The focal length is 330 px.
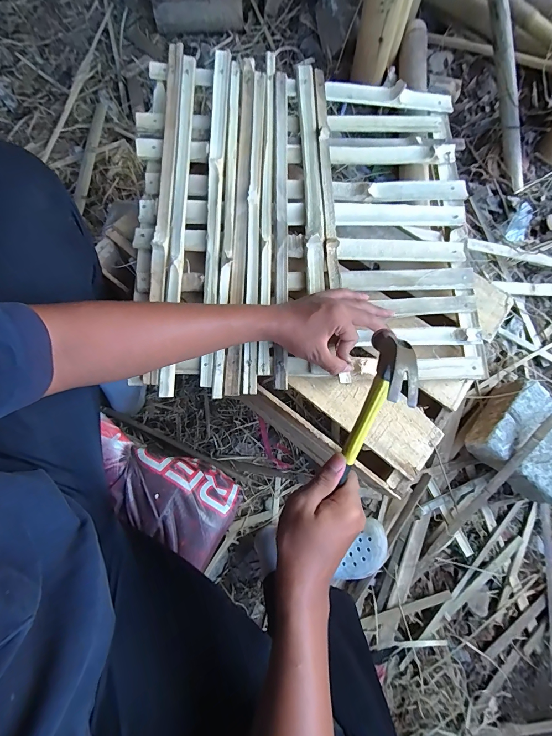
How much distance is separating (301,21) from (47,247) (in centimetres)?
112.4

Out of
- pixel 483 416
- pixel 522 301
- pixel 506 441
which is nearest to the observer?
pixel 506 441

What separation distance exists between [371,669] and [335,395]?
40.1cm

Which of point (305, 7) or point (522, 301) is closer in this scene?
point (522, 301)

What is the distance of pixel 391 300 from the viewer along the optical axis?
48.3cm

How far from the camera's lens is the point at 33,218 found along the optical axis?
0.405 m

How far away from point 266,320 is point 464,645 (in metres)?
0.831

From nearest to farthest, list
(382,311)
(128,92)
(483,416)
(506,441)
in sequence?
(382,311), (506,441), (483,416), (128,92)

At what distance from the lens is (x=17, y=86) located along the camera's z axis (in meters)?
0.940

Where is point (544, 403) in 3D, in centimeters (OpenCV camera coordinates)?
(57.4, 7.5, 70.8)

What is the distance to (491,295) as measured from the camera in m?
0.521

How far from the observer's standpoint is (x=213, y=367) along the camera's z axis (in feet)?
1.524

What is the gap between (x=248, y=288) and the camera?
0.484m

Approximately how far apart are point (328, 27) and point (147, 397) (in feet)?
3.859

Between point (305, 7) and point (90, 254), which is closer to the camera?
point (90, 254)

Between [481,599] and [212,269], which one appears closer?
[212,269]

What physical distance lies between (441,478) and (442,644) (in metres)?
0.336

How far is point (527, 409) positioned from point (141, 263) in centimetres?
79.7

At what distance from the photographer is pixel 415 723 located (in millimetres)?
662

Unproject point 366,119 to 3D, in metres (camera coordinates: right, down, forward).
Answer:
(0.150, -0.413, 0.551)

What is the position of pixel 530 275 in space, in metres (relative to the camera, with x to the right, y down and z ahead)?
(0.683, -0.247, 0.889)

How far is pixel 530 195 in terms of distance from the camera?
907mm

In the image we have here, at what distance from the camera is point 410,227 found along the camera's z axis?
0.512 m
